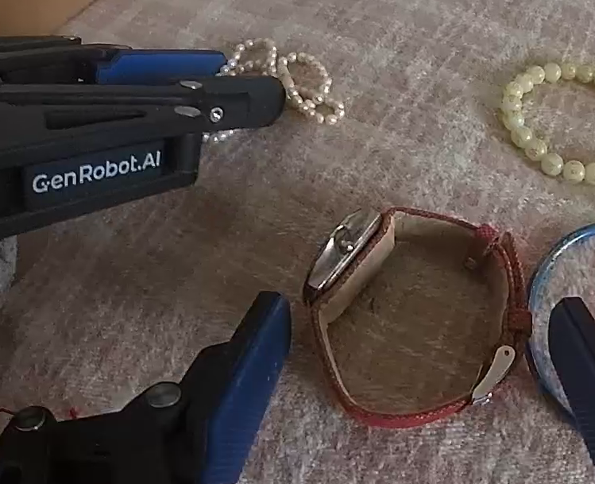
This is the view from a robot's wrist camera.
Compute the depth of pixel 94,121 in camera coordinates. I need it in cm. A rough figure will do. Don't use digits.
Ten centimetres
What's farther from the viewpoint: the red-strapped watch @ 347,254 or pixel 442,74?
Pixel 442,74
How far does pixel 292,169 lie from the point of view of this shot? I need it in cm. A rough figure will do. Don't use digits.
Sixteen centimetres
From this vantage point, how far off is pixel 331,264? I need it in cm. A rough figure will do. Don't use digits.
Twelve centimetres
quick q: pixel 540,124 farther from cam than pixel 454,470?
Yep
